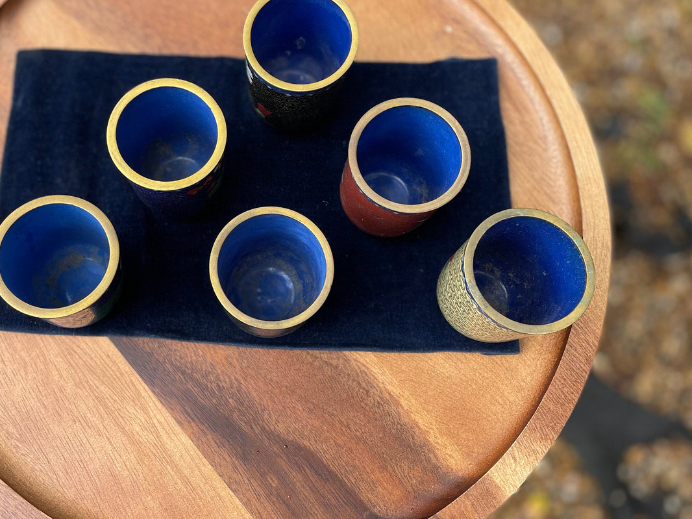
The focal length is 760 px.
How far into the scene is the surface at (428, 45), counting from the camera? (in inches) 13
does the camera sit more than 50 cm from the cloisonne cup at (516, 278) no
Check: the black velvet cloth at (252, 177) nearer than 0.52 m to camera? yes
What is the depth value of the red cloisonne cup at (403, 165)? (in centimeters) 32
